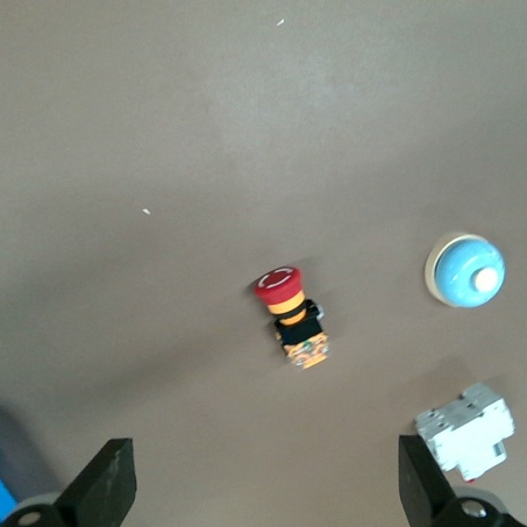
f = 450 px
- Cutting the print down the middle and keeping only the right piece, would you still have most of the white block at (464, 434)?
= yes
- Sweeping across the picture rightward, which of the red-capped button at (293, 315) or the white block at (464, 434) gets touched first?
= the red-capped button
